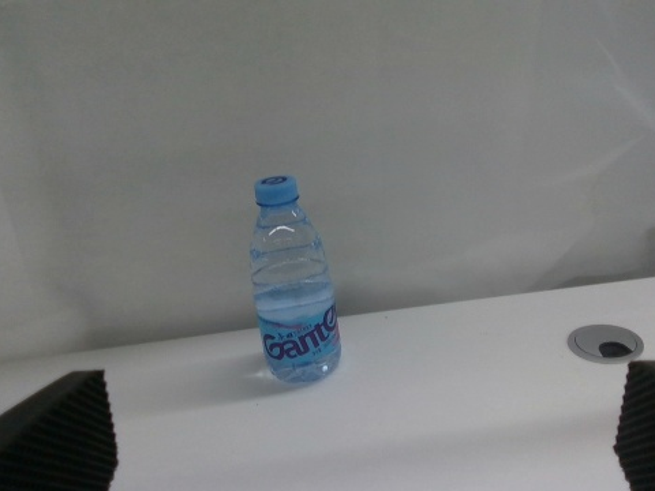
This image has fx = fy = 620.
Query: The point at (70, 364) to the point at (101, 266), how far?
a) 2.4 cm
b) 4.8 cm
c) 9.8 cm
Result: c)
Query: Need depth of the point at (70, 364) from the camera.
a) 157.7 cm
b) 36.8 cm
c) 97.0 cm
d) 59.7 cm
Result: d)
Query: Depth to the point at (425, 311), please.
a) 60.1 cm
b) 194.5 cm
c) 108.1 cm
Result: a)
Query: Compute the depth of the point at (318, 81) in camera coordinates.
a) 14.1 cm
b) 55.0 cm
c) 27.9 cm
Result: b)
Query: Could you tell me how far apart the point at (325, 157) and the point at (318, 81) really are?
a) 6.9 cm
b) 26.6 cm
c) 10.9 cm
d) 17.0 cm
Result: a)
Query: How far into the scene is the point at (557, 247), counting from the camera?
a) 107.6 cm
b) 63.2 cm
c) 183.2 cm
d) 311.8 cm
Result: b)
